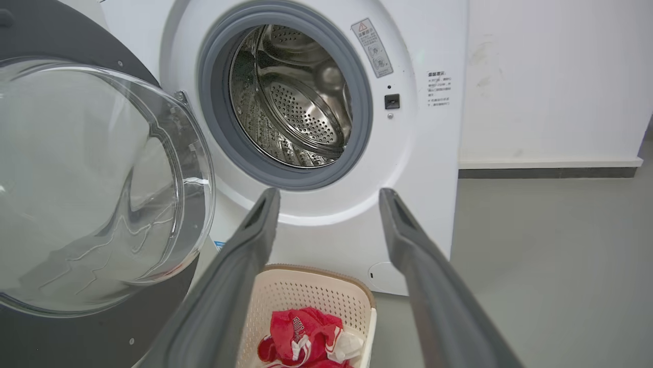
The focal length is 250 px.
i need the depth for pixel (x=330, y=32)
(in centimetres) ~36.1 centimetres.
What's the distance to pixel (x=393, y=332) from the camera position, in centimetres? ~55.7 centimetres.
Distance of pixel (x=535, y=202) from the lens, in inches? ~31.8 inches.
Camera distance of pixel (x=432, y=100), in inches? ~13.8 inches.
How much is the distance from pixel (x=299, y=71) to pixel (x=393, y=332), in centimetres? ~75.4 centimetres.
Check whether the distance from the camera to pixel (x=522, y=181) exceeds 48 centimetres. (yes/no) Yes.
